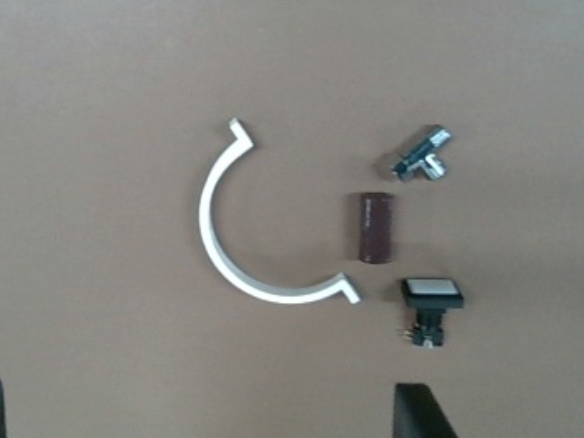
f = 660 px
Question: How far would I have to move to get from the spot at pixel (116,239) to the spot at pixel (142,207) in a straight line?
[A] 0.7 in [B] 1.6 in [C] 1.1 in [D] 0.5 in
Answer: B

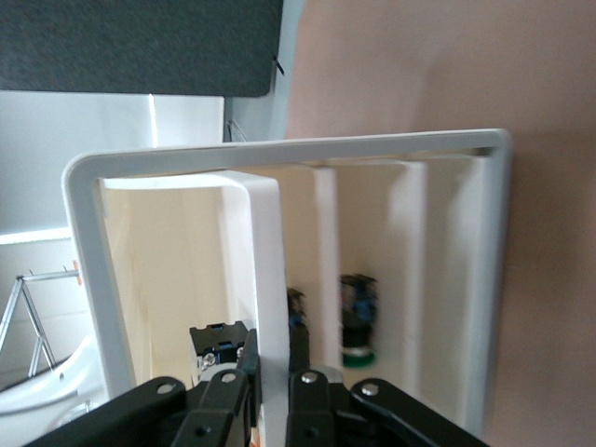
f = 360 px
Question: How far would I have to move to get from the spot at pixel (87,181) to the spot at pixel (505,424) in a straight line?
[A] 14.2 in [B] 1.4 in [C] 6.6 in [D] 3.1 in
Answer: A

